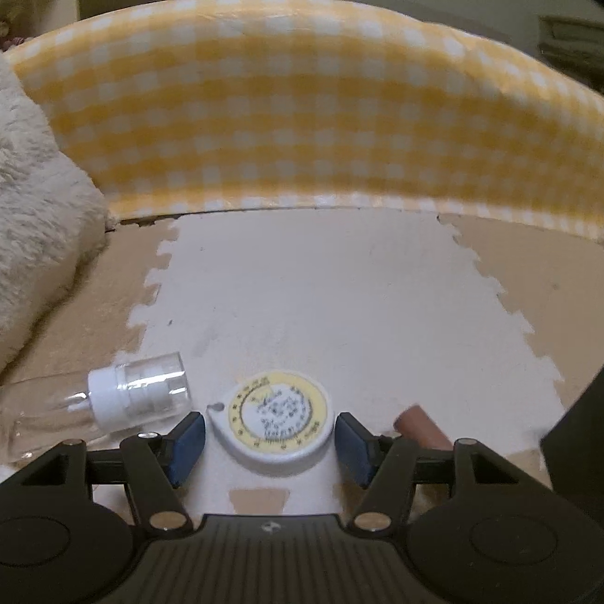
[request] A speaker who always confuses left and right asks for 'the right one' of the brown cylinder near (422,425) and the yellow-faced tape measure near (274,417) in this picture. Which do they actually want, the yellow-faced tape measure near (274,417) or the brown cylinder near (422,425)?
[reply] the yellow-faced tape measure
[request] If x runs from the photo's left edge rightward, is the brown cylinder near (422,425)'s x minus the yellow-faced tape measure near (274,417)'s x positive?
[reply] yes
